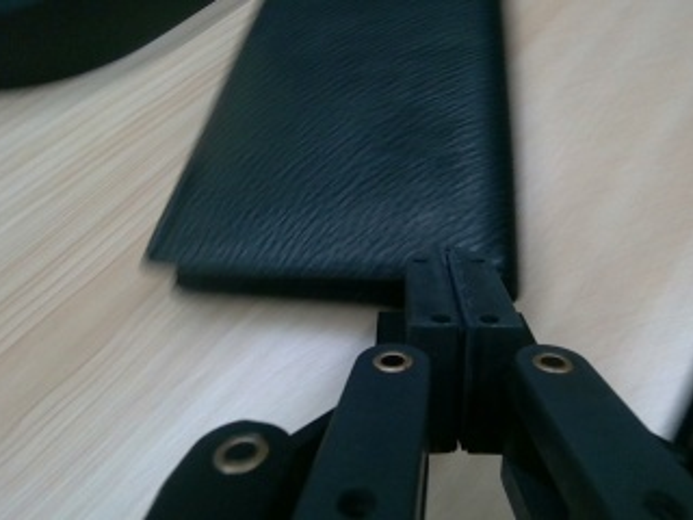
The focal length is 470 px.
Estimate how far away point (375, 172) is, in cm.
12.7
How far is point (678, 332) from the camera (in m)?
0.115
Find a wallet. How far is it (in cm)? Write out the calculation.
Location: (351, 139)
Edge pixels: (193, 152), (510, 152)
Size in pixels = 510 - 193 = 317 px
True size ≈ 9.5 cm
Depth = focal length * true size / size in pixels = 470 * 9.5 / 317 = 14.1 cm
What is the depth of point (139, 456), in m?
0.110
